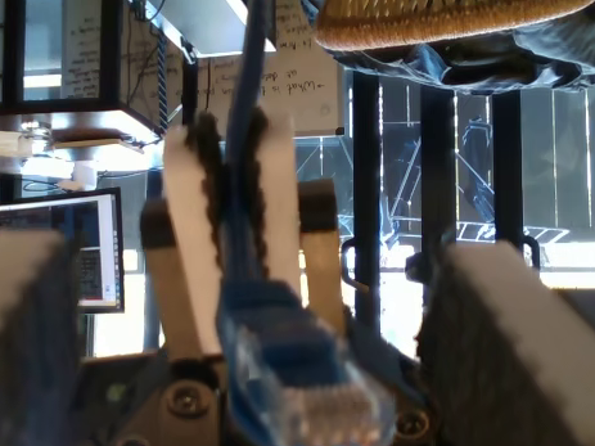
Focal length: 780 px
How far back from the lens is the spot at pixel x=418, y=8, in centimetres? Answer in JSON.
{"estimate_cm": 127.0}

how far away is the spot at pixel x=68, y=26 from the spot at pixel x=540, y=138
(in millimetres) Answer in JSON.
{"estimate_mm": 1745}

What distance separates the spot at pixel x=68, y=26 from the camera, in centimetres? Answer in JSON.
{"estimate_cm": 248.5}

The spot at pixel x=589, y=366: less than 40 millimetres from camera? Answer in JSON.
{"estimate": false}

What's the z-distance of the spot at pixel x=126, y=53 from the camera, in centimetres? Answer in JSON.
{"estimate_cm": 179.1}

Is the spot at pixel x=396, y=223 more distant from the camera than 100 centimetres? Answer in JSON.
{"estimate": true}

